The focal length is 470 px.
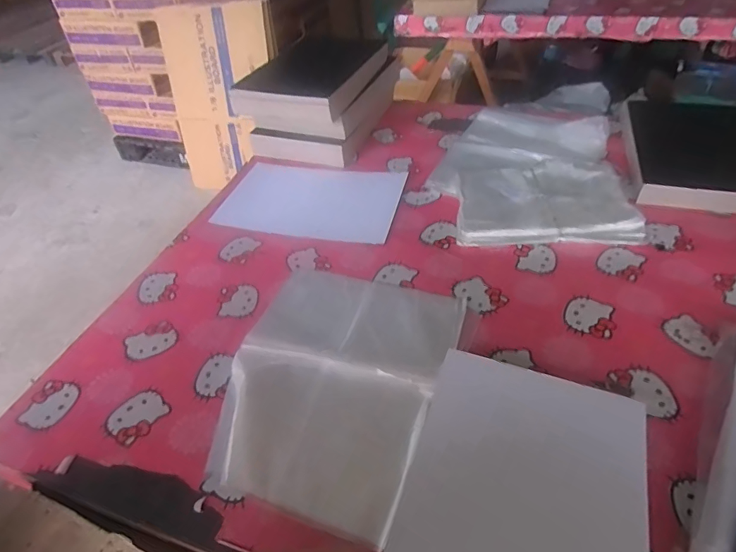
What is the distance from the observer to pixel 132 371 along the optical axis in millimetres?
732

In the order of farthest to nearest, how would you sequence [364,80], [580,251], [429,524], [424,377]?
[364,80], [580,251], [424,377], [429,524]

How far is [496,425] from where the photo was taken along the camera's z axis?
60.5 centimetres

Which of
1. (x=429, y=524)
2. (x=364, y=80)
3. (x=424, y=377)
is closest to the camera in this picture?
(x=429, y=524)

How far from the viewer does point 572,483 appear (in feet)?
1.828

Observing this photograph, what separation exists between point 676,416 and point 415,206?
23.46 inches

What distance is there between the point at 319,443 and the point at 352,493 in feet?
0.250

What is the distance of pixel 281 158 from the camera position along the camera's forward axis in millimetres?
1171

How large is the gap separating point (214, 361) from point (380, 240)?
392mm

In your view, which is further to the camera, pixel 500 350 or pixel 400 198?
pixel 400 198

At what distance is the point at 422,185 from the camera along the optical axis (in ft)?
3.551

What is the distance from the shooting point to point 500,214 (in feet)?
3.094

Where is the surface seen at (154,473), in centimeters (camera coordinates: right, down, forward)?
(-27.4, 25.4, 59.6)

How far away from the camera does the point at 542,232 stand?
905 mm

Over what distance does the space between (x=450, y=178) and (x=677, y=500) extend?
28.79 inches

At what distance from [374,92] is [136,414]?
97.4 centimetres

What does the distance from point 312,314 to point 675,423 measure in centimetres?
53.1

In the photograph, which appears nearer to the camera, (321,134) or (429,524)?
(429,524)

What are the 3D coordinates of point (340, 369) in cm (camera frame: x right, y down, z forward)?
(-4.0, 13.8, 69.5)

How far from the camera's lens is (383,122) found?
135.5 cm

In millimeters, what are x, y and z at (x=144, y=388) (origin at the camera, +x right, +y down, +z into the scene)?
(-340, 170, 706)

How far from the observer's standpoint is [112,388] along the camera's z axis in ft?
2.328

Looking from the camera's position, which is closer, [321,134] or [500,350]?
[500,350]
